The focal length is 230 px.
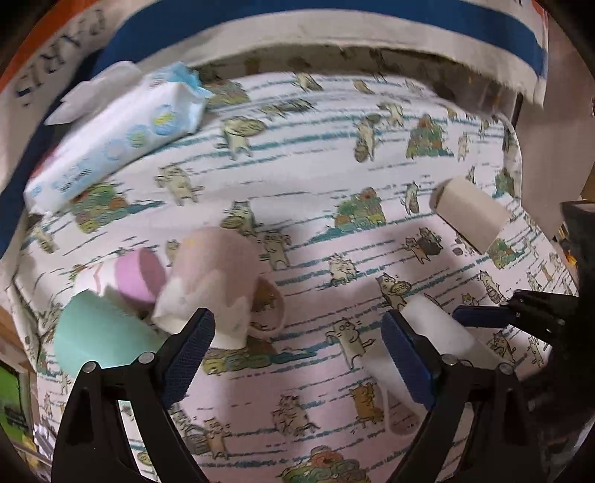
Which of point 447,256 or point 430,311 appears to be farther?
point 447,256

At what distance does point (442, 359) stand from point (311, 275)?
0.19m

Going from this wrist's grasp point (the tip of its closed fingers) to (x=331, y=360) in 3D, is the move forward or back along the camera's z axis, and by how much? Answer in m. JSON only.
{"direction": "forward", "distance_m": 0.060}

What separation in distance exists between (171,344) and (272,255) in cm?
19.6

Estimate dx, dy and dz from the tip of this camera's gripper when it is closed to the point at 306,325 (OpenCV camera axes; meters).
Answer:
(0.010, 0.041, 0.084)

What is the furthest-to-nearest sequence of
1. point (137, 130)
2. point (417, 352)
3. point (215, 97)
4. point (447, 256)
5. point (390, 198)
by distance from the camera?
point (390, 198) > point (447, 256) > point (215, 97) > point (137, 130) > point (417, 352)

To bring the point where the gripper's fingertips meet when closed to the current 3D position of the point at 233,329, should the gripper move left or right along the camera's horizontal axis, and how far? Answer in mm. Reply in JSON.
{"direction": "left", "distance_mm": 46}

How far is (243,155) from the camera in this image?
19.1 cm

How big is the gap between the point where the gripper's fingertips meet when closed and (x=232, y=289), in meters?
0.06

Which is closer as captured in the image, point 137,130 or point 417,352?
point 417,352

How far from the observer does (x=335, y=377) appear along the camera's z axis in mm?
180

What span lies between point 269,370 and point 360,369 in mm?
84

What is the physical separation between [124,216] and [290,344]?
0.706 ft

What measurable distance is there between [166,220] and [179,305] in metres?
0.12

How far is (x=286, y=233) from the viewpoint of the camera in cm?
27.8

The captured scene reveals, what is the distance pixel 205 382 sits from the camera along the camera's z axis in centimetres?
17.7

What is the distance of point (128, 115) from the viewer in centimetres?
11.8

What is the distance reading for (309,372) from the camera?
0.18m

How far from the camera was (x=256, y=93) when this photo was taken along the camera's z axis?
22.1 centimetres

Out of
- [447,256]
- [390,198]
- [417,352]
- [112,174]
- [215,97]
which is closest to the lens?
[417,352]

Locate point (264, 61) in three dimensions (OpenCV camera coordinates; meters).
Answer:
(-0.045, -0.265, 0.241)

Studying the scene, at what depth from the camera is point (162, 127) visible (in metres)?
0.14

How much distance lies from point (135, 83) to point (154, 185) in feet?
0.37

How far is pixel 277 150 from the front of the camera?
7.85 inches

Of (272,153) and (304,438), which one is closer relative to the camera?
(304,438)

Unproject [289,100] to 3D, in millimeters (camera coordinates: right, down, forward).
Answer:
(-7, -157, 206)

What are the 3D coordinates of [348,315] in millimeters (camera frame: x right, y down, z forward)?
(53, 68, 218)
